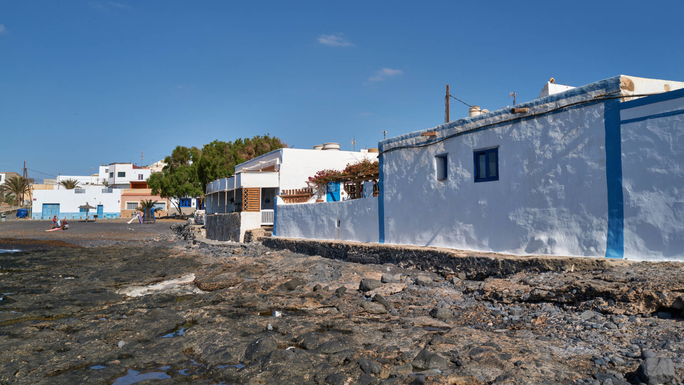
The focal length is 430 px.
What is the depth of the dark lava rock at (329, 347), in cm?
613.7
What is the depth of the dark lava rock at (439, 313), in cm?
763.7
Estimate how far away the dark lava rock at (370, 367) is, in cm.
527.3
